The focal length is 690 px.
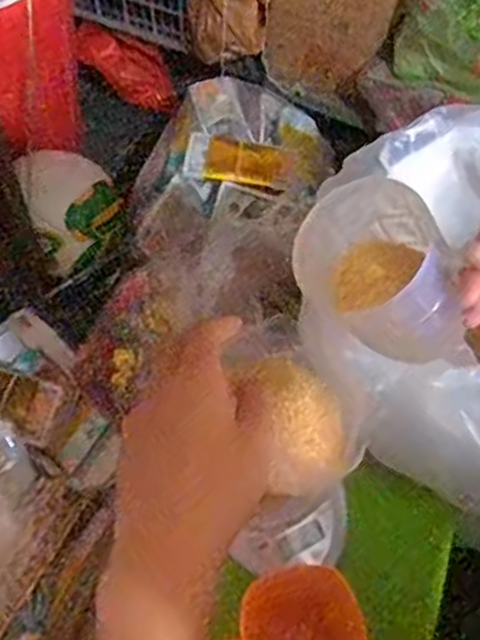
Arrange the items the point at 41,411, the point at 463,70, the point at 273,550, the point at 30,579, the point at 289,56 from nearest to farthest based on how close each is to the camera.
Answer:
the point at 273,550, the point at 30,579, the point at 41,411, the point at 463,70, the point at 289,56

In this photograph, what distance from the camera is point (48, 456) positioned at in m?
0.77

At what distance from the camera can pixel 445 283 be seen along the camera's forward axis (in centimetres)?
37.0

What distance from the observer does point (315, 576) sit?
0.54 meters

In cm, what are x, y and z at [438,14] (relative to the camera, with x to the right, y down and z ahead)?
(27.1, -41.5, 88.2)

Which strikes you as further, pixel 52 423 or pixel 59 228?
pixel 59 228

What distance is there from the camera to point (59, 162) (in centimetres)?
91.5

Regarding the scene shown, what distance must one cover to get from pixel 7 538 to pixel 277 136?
2.112 feet

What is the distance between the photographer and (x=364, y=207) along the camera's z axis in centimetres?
43.4

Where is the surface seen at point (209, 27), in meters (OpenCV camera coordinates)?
(-0.050, -0.465, 1.050)

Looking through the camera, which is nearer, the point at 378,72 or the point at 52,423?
the point at 52,423

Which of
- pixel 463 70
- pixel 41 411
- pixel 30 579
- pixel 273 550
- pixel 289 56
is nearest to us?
pixel 273 550

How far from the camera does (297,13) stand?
98.3 cm

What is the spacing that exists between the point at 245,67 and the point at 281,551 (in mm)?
761

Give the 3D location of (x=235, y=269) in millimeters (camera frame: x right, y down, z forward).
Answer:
(-4, -46, 615)

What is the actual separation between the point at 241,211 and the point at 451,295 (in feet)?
1.85

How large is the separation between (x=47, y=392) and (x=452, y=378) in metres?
0.46

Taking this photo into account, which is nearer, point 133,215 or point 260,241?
point 260,241

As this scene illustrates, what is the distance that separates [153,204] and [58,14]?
1.009ft

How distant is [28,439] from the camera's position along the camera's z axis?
773 millimetres

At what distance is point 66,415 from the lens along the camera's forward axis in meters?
0.78

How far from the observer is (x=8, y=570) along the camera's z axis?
0.71m

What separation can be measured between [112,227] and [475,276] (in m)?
0.70
